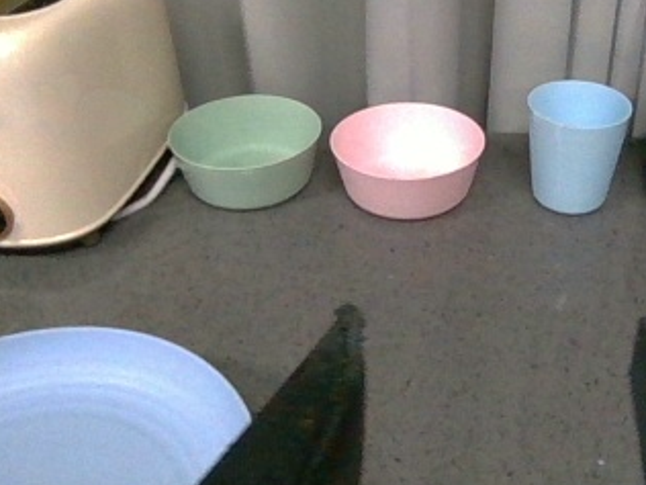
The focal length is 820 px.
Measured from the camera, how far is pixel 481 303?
52.5 centimetres

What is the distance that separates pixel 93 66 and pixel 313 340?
241 millimetres

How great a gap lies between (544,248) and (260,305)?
202 millimetres

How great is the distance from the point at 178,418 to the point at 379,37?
374 mm

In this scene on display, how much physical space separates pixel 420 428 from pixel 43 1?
1.269 ft

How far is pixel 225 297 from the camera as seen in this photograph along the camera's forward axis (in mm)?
548

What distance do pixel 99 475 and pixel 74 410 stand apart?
0.045m

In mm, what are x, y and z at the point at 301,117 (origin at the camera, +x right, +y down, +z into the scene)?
(-17, -104, 679)

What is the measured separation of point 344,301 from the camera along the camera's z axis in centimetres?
53.5

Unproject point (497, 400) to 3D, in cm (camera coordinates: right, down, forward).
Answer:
(9.8, 8.7, 45.5)

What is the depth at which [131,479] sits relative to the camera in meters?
0.421

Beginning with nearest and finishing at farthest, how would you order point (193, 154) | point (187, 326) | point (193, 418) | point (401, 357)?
point (193, 418)
point (401, 357)
point (187, 326)
point (193, 154)

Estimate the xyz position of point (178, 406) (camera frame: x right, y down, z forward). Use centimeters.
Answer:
(-7.3, 8.3, 44.2)

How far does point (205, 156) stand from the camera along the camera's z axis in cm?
67.6

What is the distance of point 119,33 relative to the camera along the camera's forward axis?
596 millimetres

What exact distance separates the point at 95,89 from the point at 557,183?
1.093 ft

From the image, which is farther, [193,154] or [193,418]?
[193,154]

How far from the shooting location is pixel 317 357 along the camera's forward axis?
9.1cm

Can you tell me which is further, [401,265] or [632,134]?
[632,134]

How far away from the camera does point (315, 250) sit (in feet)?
1.911

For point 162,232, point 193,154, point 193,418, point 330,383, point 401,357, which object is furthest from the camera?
point 193,154

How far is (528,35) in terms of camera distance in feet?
2.104

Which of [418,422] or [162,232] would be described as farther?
[162,232]
